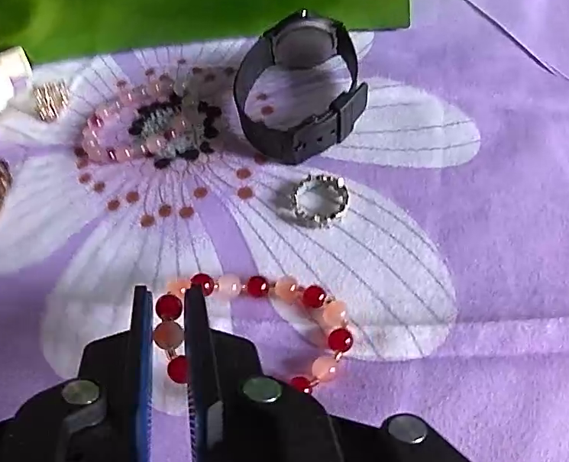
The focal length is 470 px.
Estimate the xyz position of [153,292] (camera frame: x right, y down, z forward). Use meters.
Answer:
(-0.046, 0.022, 0.164)

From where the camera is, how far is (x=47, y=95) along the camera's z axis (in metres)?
0.231

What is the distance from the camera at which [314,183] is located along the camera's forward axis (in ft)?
0.592

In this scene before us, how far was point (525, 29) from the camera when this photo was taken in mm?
221

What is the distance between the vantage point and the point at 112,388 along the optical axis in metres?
0.076

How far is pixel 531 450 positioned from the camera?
0.384 feet

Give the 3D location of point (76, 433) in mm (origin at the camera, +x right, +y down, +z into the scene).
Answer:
(-32, 34, 66)

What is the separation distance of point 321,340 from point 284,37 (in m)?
0.134

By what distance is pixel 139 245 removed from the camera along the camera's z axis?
0.176 metres

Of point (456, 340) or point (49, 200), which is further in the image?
point (49, 200)

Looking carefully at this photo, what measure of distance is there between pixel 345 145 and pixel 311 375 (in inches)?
3.75

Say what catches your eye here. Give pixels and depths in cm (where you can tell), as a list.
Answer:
- purple flowered cloth [560, 155]: 17.3 cm
- red-and-peach bead bracelet [296, 294]

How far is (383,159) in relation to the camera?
0.607 ft

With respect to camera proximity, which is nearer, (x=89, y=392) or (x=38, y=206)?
(x=89, y=392)

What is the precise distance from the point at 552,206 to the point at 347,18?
5.50 inches

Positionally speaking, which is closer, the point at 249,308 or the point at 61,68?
the point at 249,308

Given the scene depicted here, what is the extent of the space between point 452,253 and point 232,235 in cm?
8.1

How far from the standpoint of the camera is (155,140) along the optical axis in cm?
20.3
